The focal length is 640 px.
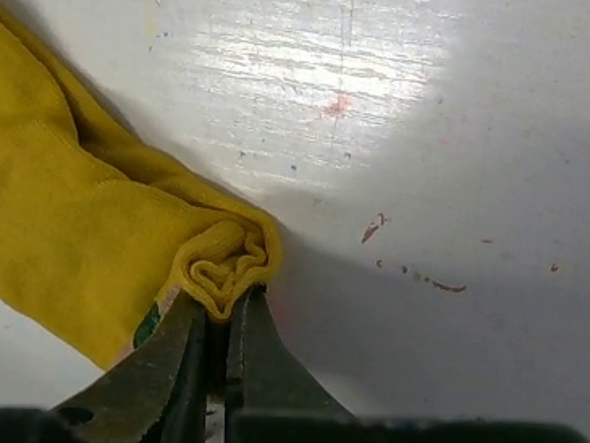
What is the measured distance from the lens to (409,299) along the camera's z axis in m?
0.139

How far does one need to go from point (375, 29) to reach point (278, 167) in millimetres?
37

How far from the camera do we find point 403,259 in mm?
135

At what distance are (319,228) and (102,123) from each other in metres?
0.061

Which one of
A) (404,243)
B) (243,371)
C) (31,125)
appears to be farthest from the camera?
(31,125)

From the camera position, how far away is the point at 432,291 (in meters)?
0.136

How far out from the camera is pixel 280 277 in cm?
15.4

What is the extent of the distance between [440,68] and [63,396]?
188mm

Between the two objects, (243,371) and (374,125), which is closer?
(243,371)

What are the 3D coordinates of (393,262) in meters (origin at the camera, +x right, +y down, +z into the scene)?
(0.021, 0.009, 0.137)

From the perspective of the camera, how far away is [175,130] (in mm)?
149

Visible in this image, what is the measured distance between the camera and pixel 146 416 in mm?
73

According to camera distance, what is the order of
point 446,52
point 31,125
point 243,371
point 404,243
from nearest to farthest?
point 243,371, point 446,52, point 404,243, point 31,125

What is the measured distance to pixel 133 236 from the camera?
0.160 m

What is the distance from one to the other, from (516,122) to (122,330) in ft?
0.397

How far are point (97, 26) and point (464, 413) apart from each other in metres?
0.123

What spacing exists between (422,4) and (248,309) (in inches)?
2.51

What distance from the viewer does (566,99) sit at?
10.7cm

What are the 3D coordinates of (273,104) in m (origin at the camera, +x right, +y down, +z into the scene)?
(-0.005, -0.025, 0.133)

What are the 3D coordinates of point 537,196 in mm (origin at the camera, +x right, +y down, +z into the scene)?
(43, -4, 116)

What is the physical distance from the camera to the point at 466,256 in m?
0.128

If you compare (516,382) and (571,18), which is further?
(516,382)

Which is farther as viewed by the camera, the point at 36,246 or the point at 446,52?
the point at 36,246
